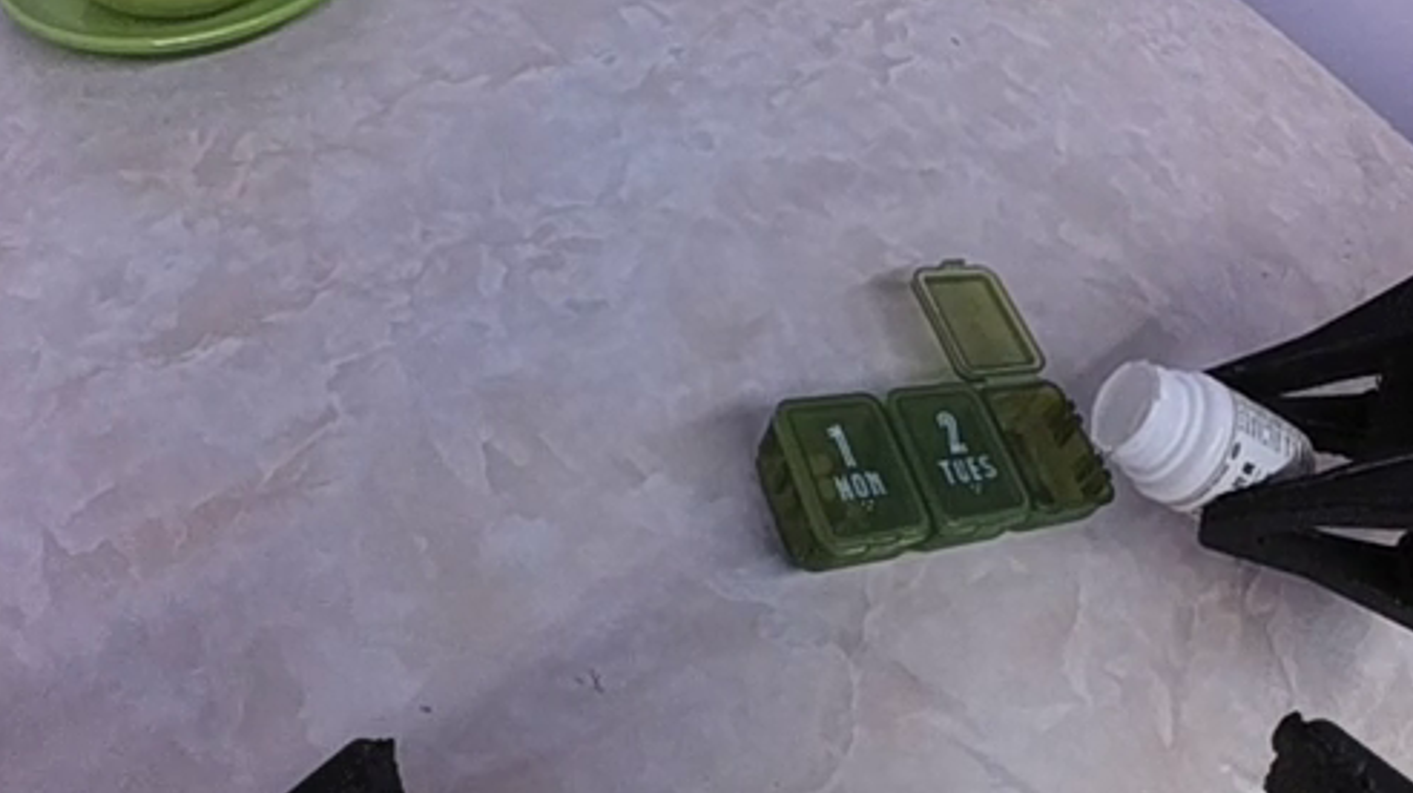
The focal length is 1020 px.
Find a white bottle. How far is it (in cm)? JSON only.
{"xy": [1178, 432], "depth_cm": 22.6}
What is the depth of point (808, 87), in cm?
37.0
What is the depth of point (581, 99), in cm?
32.7
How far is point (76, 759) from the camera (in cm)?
14.9
